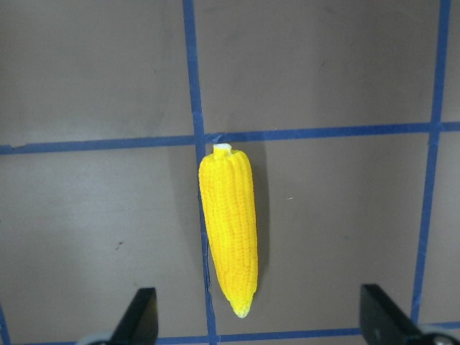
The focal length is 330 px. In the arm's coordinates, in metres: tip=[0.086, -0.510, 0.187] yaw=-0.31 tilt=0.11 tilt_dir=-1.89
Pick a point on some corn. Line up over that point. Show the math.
Corn: pixel (231, 231)
Spot straight below the gripper: (245, 203)
Error right in the image: about -0.014 m
Error up in the image: about -0.026 m
Image right, in the arm's axes = (cos(yaw), sin(yaw)) = (cos(-0.31), sin(-0.31)) = (0.952, -0.305)
Image up, in the arm's axes = (-sin(yaw), cos(yaw)) = (0.305, 0.952)
Move = error right * image right + error up * image up = -0.014 * (0.952, -0.305) + (-0.026) * (0.305, 0.952) = (-0.021, -0.020) m
Goal = tip + move = (0.086, -0.510) + (-0.021, -0.020) = (0.065, -0.530) m
Length of the move = sqrt((-0.021)^2 + (-0.020)^2) = 0.029 m
Already lined up (within 0.02 m)? 0.029 >= 0.02, so no
